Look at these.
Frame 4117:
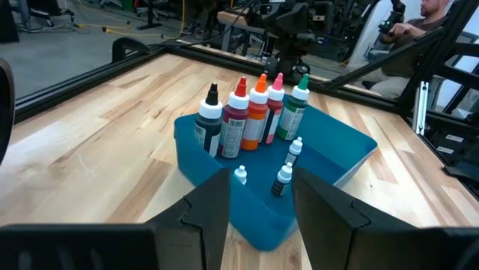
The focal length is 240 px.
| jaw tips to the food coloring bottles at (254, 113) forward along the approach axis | 253 mm |
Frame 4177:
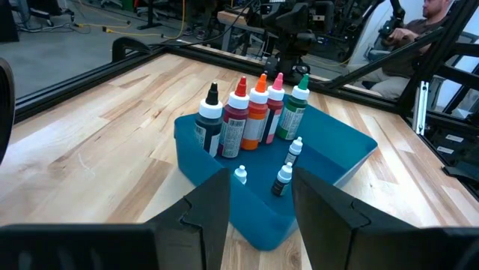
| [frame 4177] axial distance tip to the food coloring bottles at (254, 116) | 253 mm |
